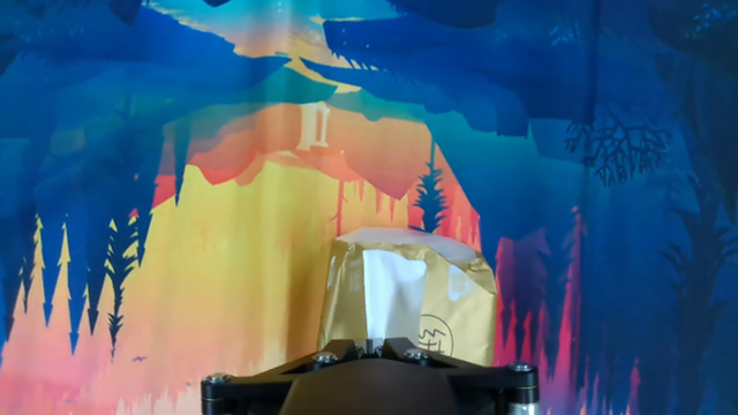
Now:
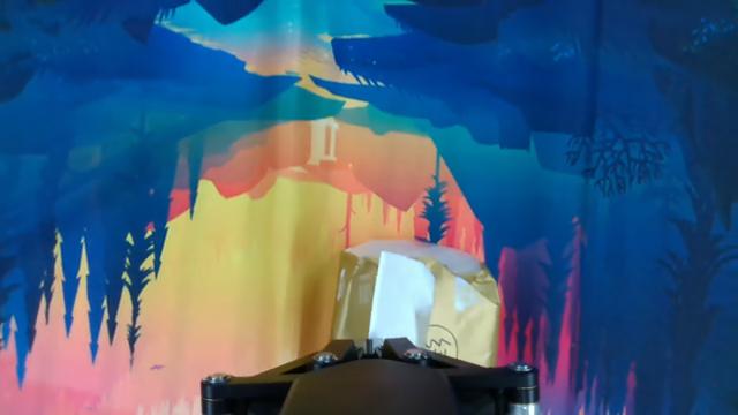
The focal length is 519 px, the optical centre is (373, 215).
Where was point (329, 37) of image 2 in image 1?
[321, 19]
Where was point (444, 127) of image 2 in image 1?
[439, 113]
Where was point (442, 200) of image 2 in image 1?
[437, 188]
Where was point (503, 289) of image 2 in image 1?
[500, 281]
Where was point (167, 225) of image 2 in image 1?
[152, 211]
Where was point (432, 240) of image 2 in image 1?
[427, 229]
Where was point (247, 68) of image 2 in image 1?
[236, 50]
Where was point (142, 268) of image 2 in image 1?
[125, 255]
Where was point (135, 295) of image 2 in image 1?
[117, 283]
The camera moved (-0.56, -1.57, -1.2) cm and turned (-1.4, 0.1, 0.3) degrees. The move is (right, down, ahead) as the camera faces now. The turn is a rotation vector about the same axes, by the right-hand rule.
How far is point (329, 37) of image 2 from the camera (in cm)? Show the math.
Same point in image 1: (321, 19)
Lens distortion: small
Corrected for the turn = (321, 19) rotated by (1.4, -0.1, -0.3) degrees = (319, 5)
Parallax in y = 5 - 37 = -32 px
Pixels from centre = 5 - 215 = -210 px
Depth = (focal length · move down - pixels from centre · move ahead) / parallax = (519 · (-1.57) - (-210) · (-1.2)) / (-32) = (-814.83 - 252) / (-32) = -1066.83 / (-32) = 33.3 cm
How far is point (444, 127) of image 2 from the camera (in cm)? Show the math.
Same point in image 1: (439, 113)
Lens distortion: small
Corrected for the turn = (439, 113) rotated by (1.4, -0.1, -0.3) degrees = (438, 99)
Parallax in y = 99 - 127 = -28 px
Pixels from centre = 99 - 215 = -116 px
Depth = (focal length · move down - pixels from centre · move ahead) / parallax = (519 · (-1.57) - (-116) · (-1.2)) / (-28) = (-814.83 - 139.2) / (-28) = -954.03 / (-28) = 34.1 cm
